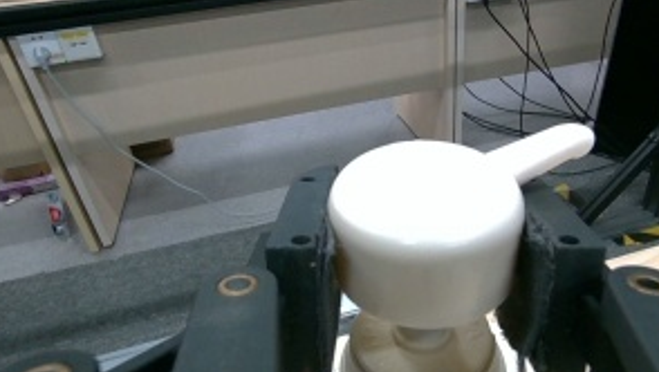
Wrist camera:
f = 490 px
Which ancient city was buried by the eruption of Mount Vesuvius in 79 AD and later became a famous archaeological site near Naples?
The city was Pompeii.
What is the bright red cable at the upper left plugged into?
The cable is pale, not red; a power socket
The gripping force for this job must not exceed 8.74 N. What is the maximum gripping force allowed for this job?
8.74 N
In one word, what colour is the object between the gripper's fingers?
White
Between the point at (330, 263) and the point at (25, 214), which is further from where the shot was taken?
The point at (25, 214).
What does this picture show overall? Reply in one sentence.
A black two-fingered gripper is closed around a smooth, rounded object with a long arm sticking out, with desks, cables and a carpeted floor behind it.
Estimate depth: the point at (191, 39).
1.33 meters.
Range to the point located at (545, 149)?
0.10 meters.
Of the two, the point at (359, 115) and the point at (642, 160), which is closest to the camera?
The point at (642, 160).
